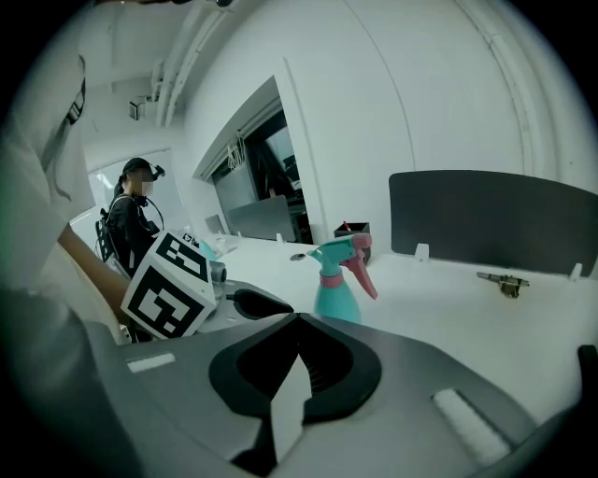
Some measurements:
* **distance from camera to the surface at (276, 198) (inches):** 25
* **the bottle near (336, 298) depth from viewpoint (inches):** 7
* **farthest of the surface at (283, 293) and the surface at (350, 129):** surface at (350, 129)
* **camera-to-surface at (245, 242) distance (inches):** 38
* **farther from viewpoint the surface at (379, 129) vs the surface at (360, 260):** surface at (379, 129)
